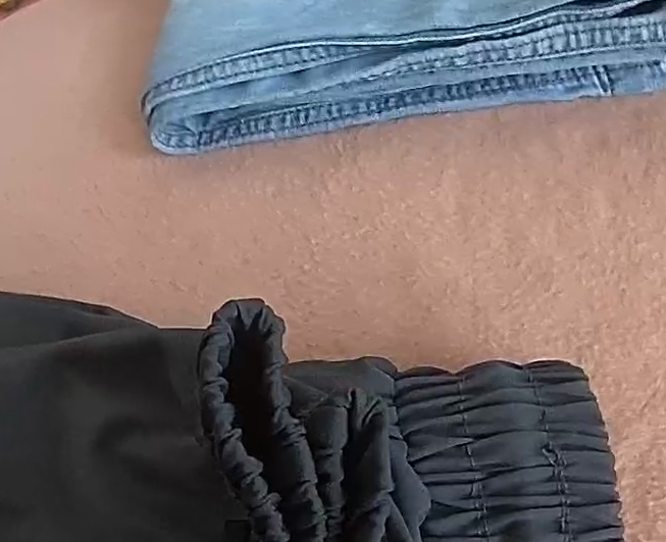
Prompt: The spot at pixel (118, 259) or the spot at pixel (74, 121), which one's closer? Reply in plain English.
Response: The spot at pixel (118, 259) is nearer the lens.

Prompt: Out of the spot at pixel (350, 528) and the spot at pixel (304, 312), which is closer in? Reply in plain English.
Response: The spot at pixel (350, 528) is closer.

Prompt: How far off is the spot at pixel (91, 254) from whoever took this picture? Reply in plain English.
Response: Looks like 24.0 centimeters.

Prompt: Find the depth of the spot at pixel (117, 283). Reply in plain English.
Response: Roughly 22.9 centimeters from the viewpoint.

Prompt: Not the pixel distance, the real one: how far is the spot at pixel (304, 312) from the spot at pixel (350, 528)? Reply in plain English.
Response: It's about 11.1 centimeters.

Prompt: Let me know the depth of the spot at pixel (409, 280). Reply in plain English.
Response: Depth: 20.0 centimeters.

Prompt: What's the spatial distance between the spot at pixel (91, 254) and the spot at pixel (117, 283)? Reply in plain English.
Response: Just about 2.3 centimeters.

